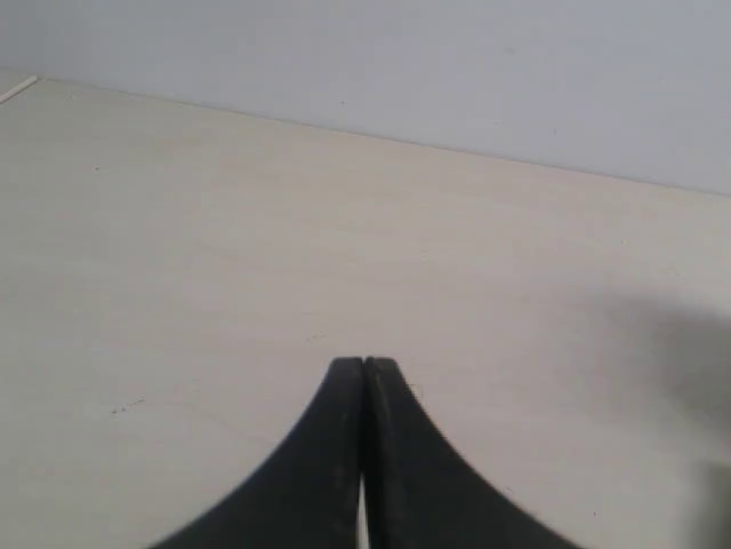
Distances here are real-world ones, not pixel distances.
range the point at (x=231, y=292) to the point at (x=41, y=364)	4.8in.
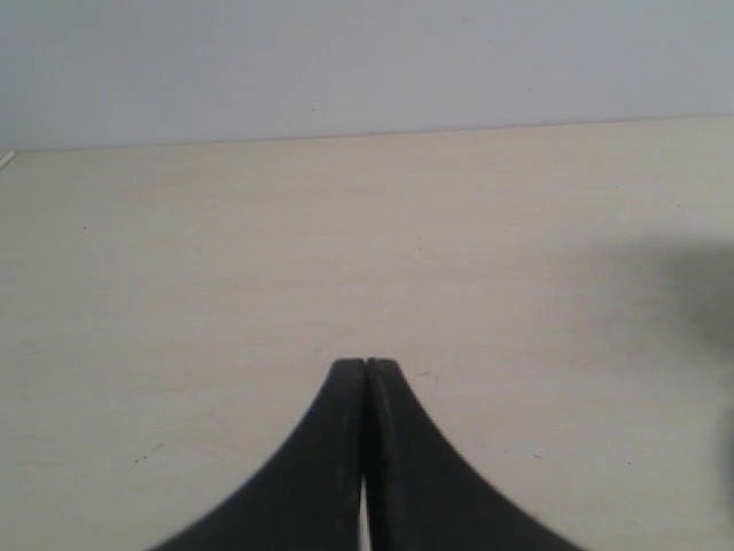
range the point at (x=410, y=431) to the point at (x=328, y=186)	19.2in.
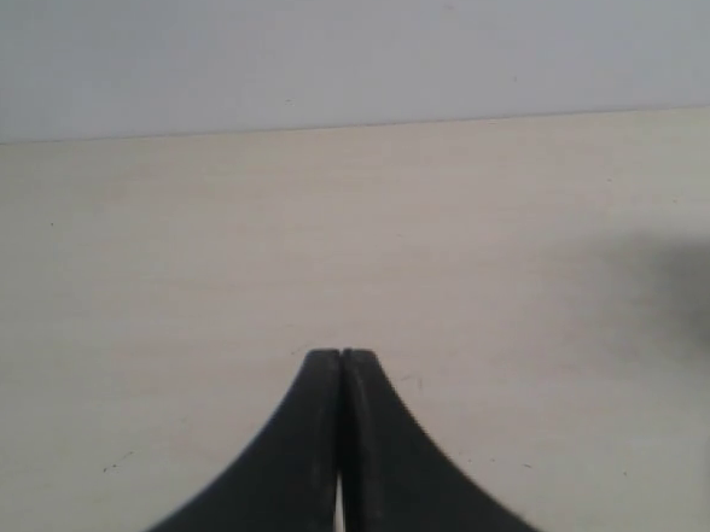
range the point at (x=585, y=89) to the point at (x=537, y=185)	7.1in.
